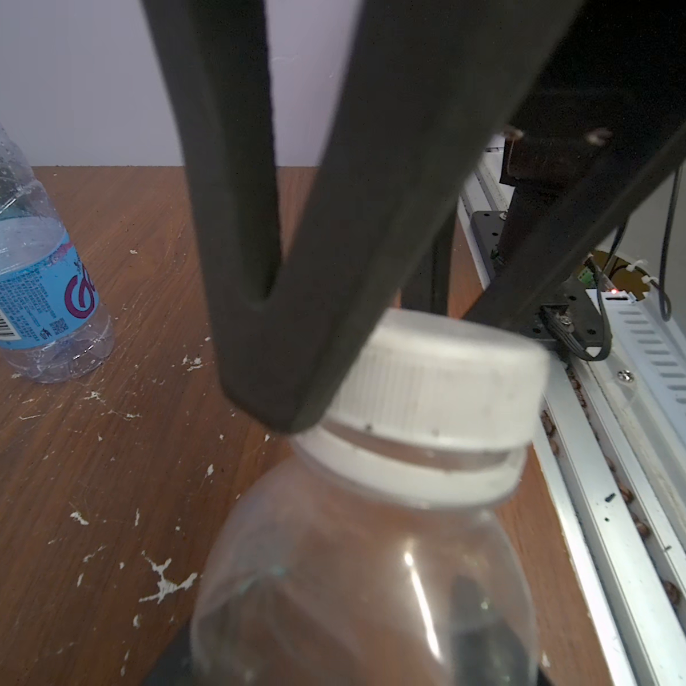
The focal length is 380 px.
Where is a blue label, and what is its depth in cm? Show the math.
Position in the image: (35, 303)
Opposite edges: (14, 272), (41, 345)
Size in pixels = √((41 - 14)² + (345 - 272)²) = 78 px
True size ≈ 4.4 cm
Depth = focal length · true size / size in pixels = 380 · 4.4 / 78 = 21.4 cm
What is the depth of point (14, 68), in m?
0.504
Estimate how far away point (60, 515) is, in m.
0.211
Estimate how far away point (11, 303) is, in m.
0.224
